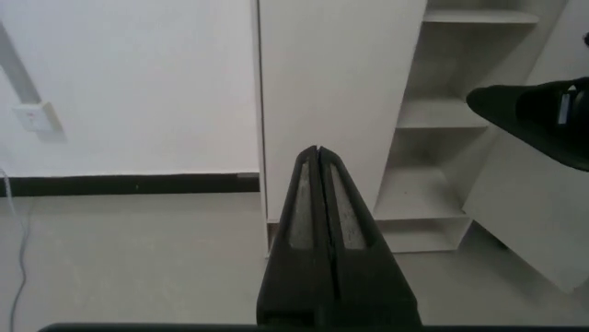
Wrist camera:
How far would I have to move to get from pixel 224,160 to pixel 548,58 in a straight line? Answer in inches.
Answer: Around 25.8 inches
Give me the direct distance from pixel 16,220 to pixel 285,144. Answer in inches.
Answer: Around 28.1 inches
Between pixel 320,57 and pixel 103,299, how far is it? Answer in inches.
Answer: Around 24.0 inches
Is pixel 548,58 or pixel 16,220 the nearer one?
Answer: Pixel 548,58
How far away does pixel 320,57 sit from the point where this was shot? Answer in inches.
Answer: Around 16.0 inches
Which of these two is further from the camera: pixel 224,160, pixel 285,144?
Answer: Pixel 224,160
